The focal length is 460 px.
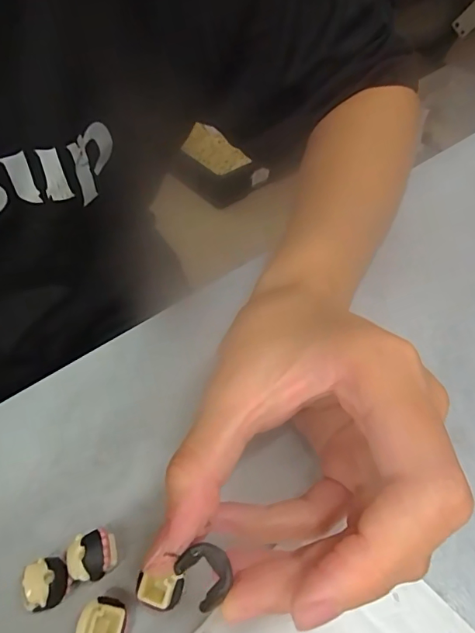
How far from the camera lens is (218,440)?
0.14 metres

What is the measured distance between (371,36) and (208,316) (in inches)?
7.75

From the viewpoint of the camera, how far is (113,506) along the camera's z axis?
185 millimetres

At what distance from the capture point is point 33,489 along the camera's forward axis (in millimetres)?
190

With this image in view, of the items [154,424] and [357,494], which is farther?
[154,424]

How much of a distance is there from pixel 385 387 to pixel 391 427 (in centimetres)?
1.1

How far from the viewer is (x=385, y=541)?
9.8 cm

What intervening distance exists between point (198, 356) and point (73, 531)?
97mm

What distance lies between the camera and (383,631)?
0.515 ft

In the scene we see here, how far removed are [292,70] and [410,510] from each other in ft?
0.84

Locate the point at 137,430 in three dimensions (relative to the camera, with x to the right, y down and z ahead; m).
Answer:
(-0.045, 0.052, 0.209)

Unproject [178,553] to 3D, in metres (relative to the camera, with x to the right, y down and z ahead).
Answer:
(-0.015, 0.061, 0.119)

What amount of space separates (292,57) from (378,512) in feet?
0.83

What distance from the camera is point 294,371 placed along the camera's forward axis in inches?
5.61

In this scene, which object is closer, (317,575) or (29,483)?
(317,575)

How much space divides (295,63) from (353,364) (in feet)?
0.70

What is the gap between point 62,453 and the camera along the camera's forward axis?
0.20 meters

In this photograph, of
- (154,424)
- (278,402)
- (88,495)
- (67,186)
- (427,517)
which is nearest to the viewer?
(427,517)

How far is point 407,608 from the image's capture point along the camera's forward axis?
161 millimetres

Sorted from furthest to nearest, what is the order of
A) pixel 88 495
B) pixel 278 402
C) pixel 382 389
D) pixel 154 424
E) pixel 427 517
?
1. pixel 154 424
2. pixel 88 495
3. pixel 278 402
4. pixel 382 389
5. pixel 427 517

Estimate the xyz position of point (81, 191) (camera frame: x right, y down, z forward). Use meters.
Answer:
(-0.093, -0.074, 0.274)

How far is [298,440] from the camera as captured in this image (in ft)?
0.67

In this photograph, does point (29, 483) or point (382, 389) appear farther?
point (29, 483)
